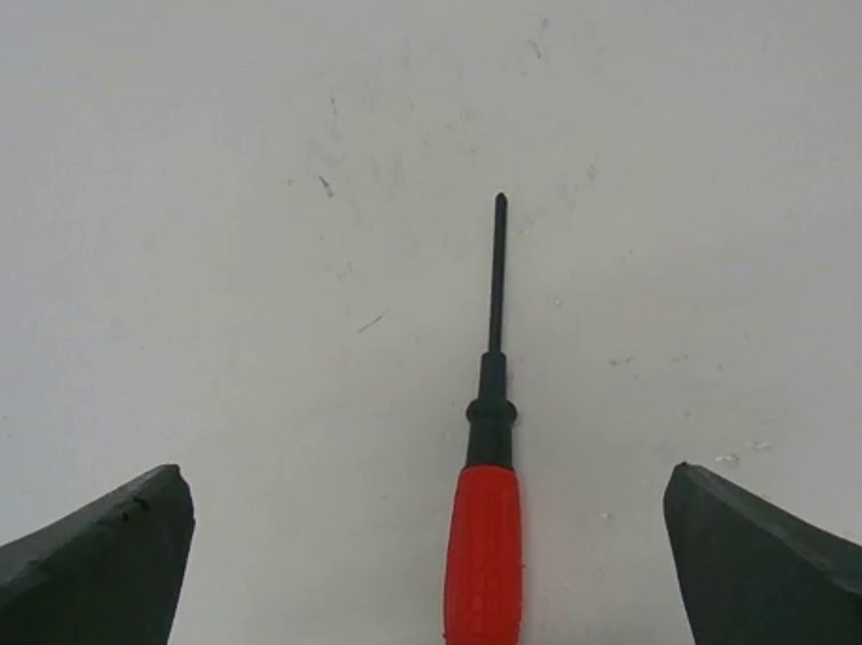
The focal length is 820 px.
Q: How far to the side of the end effector does the screwdriver lie, in mm? A rough figure will do. Write numbers in words.
A: Right by fourteen millimetres.
Q: What's the approach-axis offset to the screwdriver from the fingertips, in mm? A rough figure will do. Write numbers in words.
A: Nineteen millimetres.
